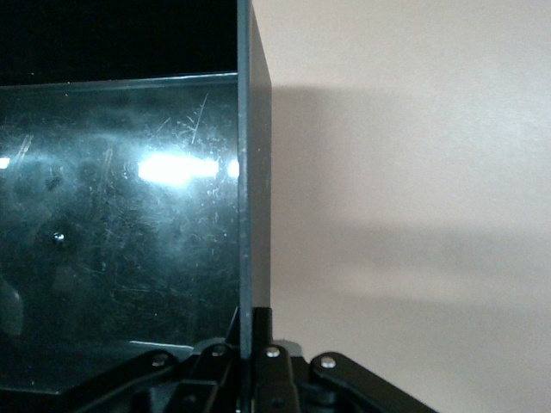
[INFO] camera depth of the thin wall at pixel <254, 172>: 5.1 in
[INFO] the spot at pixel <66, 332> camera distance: 9.4 in
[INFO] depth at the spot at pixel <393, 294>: 9.9 in
